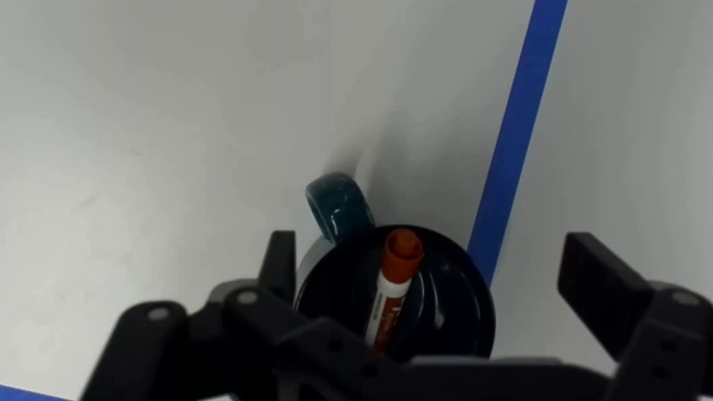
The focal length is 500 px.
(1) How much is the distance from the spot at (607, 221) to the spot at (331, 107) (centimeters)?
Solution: 21.5 cm
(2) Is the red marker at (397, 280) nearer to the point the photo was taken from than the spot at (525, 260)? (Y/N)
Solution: Y
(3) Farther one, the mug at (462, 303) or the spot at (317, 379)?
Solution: The mug at (462, 303)
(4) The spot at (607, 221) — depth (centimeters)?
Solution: 36.7 cm
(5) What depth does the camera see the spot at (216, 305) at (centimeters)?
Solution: 11.8 cm
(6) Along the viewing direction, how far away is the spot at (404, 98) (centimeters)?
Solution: 34.0 cm
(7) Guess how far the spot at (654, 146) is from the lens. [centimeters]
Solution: 37.2 cm
